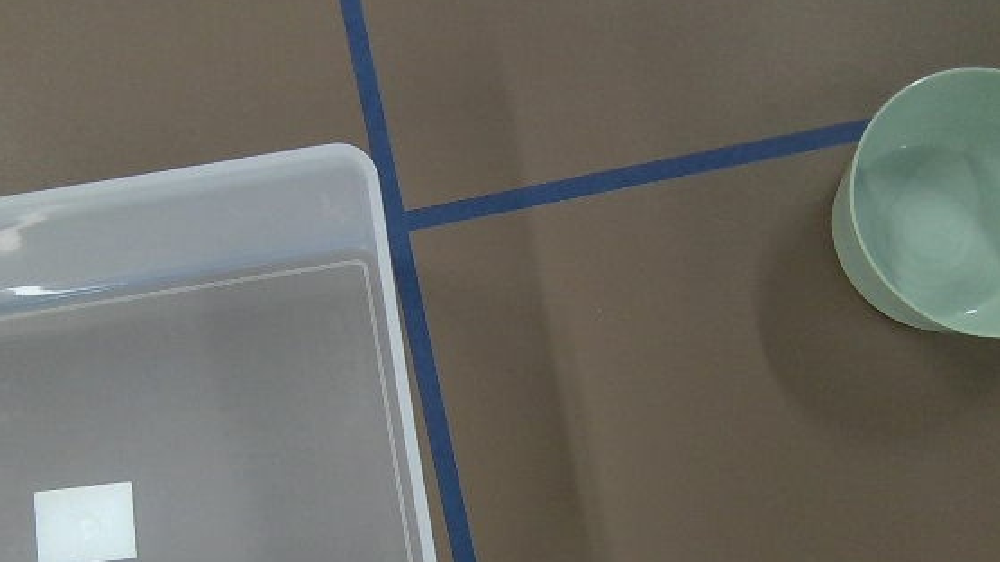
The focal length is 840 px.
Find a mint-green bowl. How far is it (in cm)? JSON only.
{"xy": [946, 204], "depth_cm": 39.9}
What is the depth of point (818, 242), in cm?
39.8
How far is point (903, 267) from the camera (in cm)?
39.5
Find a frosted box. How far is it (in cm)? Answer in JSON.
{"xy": [337, 361], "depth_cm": 38.9}
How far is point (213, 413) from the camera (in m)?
0.386
